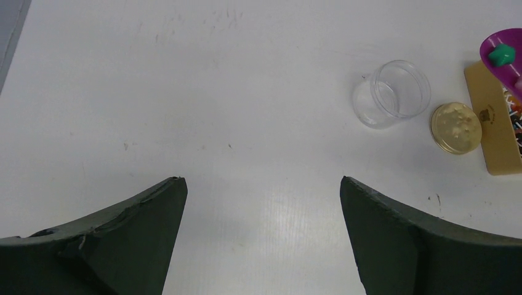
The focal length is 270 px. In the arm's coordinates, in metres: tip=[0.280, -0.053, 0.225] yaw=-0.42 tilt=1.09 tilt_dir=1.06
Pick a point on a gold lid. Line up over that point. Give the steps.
Gold lid: at (455, 123)
Going straight down, the gripper lands at: (234, 196)
Error right in the image ≈ 0.339 m
Error up in the image ≈ 0.116 m
Image right, in the arm's axes = (cos(yaw), sin(yaw)) = (cos(-0.42), sin(-0.42)) = (0.913, -0.408)
Image up, in the arm's axes = (-sin(yaw), cos(yaw)) = (0.408, 0.913)
Move = error right × image right + error up × image up = 0.339 × (0.913, -0.408) + 0.116 × (0.408, 0.913) = (0.357, -0.032) m
Goal = tip + move = (0.280, -0.053) + (0.357, -0.032) = (0.637, -0.085) m
Length of the move = √(0.357² + (-0.032)²) = 0.358 m
Lined up before moving (within 0.02 m)? 0.358 ≥ 0.02, so no
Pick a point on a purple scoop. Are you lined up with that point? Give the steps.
Purple scoop: at (508, 37)
Going straight down, the gripper lands at: (234, 196)
Error right in the image ≈ 0.265 m
Error up in the image ≈ 0.160 m
Image right, in the arm's axes = (cos(yaw), sin(yaw)) = (cos(-0.42), sin(-0.42)) = (0.913, -0.408)
Image up, in the arm's axes = (-sin(yaw), cos(yaw)) = (0.408, 0.913)
Move = error right × image right + error up × image up = 0.265 × (0.913, -0.408) + 0.160 × (0.408, 0.913) = (0.307, 0.038) m
Goal = tip + move = (0.280, -0.053) + (0.307, 0.038) = (0.587, -0.015) m
Length of the move = √(0.307² + 0.038²) = 0.309 m
Lined up (within 0.02 m)? 0.309 ≥ 0.02, so no
